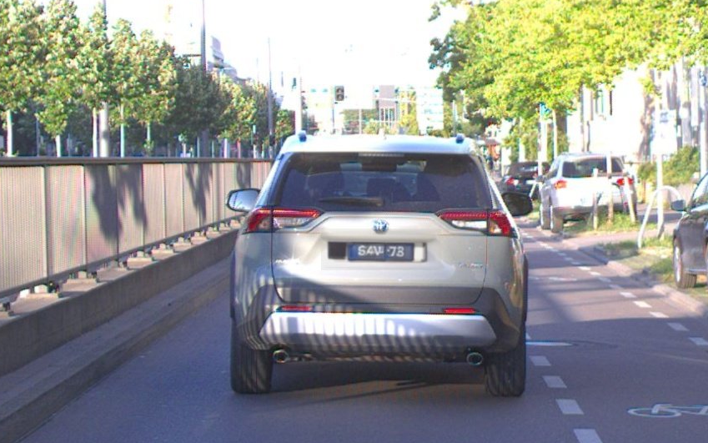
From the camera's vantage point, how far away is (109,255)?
2295cm

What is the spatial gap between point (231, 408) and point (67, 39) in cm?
5473

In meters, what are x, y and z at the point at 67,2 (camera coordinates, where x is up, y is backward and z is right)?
(5.37, -70.89, -7.08)

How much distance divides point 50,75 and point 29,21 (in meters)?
1.41

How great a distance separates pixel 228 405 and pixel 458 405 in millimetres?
1422

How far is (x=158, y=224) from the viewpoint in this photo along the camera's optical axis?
27.2 meters

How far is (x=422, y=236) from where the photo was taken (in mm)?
16714

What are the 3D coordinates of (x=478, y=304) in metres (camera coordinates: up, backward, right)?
(-0.48, -16.78, 0.73)

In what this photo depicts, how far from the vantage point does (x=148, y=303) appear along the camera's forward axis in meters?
24.0

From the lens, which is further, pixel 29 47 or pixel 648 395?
pixel 29 47

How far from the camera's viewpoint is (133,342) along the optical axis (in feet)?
68.0

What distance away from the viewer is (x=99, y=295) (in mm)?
21076

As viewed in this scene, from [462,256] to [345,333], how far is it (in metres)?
0.81

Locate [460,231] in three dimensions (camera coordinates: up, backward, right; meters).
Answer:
(-0.06, -16.73, 0.63)

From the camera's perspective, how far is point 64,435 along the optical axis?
15374mm

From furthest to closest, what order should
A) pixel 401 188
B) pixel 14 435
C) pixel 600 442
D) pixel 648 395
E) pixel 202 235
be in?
1. pixel 202 235
2. pixel 648 395
3. pixel 401 188
4. pixel 600 442
5. pixel 14 435

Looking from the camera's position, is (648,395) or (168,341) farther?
(168,341)

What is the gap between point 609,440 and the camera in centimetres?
1542

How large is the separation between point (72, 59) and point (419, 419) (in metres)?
54.9

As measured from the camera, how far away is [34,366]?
17.5 meters

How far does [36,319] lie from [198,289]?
10.8 meters

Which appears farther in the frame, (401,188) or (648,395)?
(648,395)

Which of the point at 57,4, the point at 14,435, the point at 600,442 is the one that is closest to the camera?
the point at 14,435
